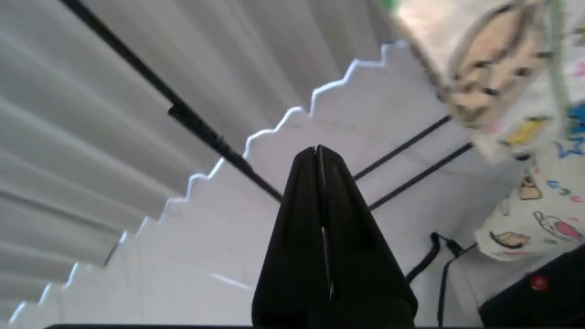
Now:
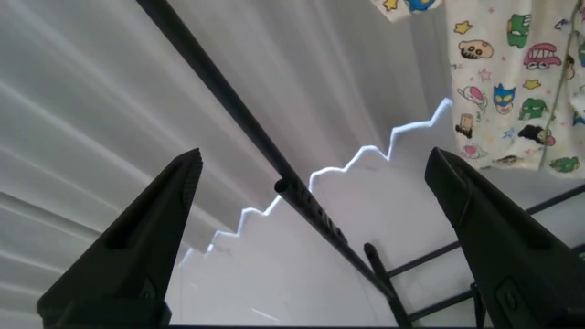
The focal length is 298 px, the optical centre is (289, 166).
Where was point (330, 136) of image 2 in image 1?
[257, 101]
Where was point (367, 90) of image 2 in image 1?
[282, 56]
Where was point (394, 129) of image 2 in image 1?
[314, 90]
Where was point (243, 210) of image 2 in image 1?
[190, 177]
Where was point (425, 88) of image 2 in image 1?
[332, 50]
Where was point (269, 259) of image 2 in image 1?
[216, 214]
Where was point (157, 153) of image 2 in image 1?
[98, 126]
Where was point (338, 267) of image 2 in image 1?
[273, 210]
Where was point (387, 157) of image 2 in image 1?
[310, 115]
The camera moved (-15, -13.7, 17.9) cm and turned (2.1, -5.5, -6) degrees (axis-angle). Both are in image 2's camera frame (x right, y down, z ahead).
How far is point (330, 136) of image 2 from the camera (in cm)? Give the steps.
Same point in image 1: (257, 101)
Lens distortion: small
Without the rotation = (257, 101) rotated by (-2.1, 5.5, 6) degrees = (292, 111)
Disparity in x = 292 - 330 = -38 px
Pixels from centre = 292 - 289 = 3 px
Depth = (focal length * move right - pixels from centre * move ahead) / disparity = (298 * (-15) - 3 * 17.9) / (-38) = (-4470 - 53.7) / (-38) = -4523.7 / (-38) = 119.0 cm
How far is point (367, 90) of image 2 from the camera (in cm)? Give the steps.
Same point in image 1: (282, 56)
Lens distortion: small
Without the rotation = (282, 56) rotated by (-2.1, 5.5, 6) degrees = (321, 69)
Disparity in x = 321 - 367 = -46 px
Pixels from centre = 321 - 289 = 32 px
Depth = (focal length * move right - pixels from centre * move ahead) / disparity = (298 * (-15) - 32 * 17.9) / (-46) = (-4470 - 572.8) / (-46) = -5042.8 / (-46) = 109.6 cm
